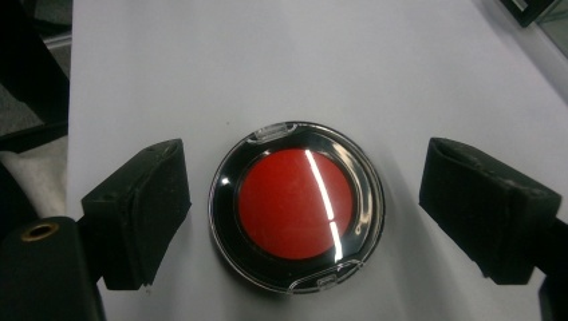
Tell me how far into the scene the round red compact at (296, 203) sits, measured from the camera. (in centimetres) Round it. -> About 10 centimetres.
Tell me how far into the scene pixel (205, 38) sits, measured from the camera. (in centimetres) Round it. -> About 15 centimetres.
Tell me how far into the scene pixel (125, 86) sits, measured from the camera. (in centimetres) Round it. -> About 14 centimetres.
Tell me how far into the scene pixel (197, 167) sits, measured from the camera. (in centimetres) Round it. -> About 12 centimetres.
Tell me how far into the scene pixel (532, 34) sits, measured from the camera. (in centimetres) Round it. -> About 14 centimetres.
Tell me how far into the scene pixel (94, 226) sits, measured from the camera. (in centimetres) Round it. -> About 6 centimetres.
